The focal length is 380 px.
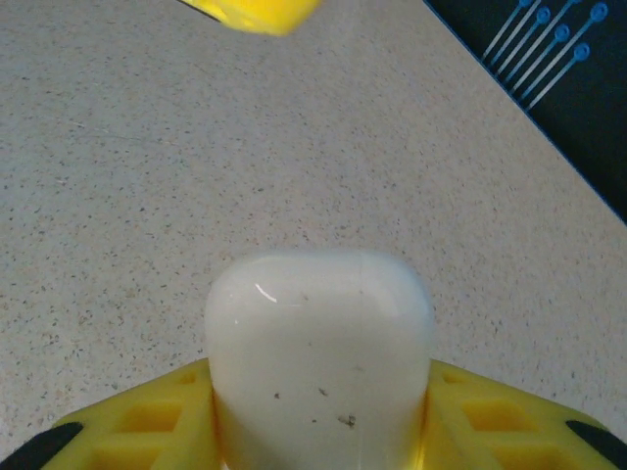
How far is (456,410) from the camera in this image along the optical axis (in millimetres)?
67

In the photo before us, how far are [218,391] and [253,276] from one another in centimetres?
2.5

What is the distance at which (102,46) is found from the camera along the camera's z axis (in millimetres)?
405

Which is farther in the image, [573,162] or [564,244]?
[573,162]

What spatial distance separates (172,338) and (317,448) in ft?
0.78

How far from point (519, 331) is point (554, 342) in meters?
0.04

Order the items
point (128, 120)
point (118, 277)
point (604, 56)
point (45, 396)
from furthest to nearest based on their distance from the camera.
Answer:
point (604, 56)
point (128, 120)
point (118, 277)
point (45, 396)

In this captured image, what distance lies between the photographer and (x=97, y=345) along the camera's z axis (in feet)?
0.87

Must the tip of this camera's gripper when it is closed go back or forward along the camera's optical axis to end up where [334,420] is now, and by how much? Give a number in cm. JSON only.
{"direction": "back", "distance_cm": 2.5}

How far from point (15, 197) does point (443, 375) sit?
35.4 centimetres

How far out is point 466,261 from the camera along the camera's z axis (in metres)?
0.38

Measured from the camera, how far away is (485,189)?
436 mm

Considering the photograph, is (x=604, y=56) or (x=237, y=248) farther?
(x=604, y=56)

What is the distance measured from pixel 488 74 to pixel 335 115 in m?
0.28

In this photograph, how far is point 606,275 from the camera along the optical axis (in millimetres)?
417

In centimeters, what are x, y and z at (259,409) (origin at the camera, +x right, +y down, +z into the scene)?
(-1.0, 3.1, 6.8)

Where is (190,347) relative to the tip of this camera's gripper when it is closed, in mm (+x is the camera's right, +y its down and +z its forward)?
(-93, 45, 188)

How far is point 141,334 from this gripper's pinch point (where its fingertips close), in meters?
0.23

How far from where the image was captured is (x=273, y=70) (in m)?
0.45

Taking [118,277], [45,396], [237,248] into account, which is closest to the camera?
[45,396]

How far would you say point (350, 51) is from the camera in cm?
50.5

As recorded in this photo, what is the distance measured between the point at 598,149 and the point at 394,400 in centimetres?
57.3

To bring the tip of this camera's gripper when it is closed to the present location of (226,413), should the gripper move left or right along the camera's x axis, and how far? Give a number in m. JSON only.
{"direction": "left", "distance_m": 0.019}

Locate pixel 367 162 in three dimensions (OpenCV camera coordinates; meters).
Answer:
(0.057, -0.083, 0.414)

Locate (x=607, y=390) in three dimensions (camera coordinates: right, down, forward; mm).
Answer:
(268, 138, 347)

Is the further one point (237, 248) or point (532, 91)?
point (532, 91)

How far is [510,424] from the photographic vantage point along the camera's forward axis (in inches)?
2.61
